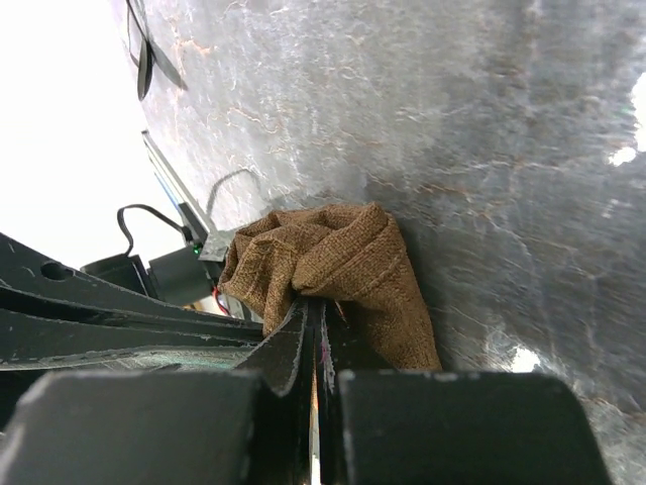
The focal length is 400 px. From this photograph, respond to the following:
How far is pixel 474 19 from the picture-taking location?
79 millimetres

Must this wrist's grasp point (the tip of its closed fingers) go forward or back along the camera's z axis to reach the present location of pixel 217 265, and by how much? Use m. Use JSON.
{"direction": "forward", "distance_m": 0.257}

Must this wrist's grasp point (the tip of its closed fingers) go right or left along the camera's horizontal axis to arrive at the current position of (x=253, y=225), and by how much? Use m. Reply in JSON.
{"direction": "left", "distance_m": 0.024}

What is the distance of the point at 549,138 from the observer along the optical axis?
7.5 cm

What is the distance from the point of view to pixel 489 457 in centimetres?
3.0

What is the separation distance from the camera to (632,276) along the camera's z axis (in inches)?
2.81

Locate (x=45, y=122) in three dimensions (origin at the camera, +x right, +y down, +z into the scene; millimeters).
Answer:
(-392, -172, 556)

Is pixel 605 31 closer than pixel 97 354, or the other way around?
pixel 605 31

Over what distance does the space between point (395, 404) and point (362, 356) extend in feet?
0.176

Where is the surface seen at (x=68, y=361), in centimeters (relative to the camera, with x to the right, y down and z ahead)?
(-7.3, 3.4, 11.3)

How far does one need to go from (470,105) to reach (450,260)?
1.71 inches

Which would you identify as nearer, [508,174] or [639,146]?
[639,146]

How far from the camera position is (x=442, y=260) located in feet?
0.379

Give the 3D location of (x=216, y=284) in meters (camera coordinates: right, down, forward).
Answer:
(-0.113, 0.044, 0.428)

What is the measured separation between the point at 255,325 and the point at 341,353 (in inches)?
2.34

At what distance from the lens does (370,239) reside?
0.117 m

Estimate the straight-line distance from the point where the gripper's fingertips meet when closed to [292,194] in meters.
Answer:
0.064

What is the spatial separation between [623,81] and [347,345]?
0.235 feet

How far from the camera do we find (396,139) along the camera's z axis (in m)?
0.113

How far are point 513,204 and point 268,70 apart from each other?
0.395ft

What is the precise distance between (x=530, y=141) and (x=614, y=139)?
0.050ft

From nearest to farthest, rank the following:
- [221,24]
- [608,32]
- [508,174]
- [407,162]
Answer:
1. [608,32]
2. [508,174]
3. [407,162]
4. [221,24]

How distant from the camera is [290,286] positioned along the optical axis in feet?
0.409

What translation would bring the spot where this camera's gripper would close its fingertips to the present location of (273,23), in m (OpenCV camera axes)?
(-0.016, -0.104, 0.000)

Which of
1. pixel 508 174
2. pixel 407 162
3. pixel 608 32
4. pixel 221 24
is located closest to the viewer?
pixel 608 32

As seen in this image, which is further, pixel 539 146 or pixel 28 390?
pixel 28 390

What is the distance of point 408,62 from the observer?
99 millimetres
